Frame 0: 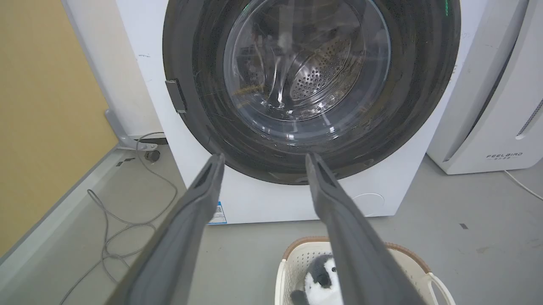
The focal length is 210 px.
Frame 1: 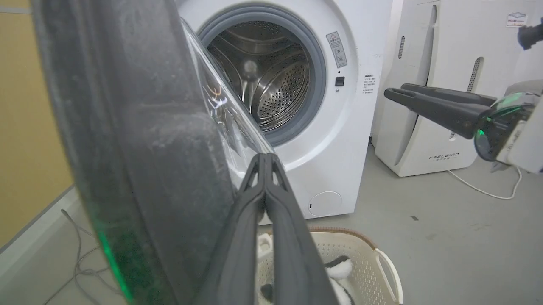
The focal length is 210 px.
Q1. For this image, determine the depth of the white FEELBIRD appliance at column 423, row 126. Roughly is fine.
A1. 30 inches.

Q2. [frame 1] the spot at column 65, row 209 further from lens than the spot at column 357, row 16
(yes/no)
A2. Yes.

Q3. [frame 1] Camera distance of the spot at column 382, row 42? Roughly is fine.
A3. 18 inches.

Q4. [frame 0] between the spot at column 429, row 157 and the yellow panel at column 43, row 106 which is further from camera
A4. The spot at column 429, row 157.

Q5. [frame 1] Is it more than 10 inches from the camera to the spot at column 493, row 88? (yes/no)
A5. Yes.

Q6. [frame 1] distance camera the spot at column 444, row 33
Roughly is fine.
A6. 24 inches.

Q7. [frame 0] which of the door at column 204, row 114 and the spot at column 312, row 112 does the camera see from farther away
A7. The spot at column 312, row 112.

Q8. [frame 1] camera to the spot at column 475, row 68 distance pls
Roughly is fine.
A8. 26 inches.

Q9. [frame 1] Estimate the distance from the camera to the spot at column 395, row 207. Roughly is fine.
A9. 30 inches.

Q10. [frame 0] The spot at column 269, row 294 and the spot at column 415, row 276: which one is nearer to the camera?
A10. The spot at column 415, row 276.

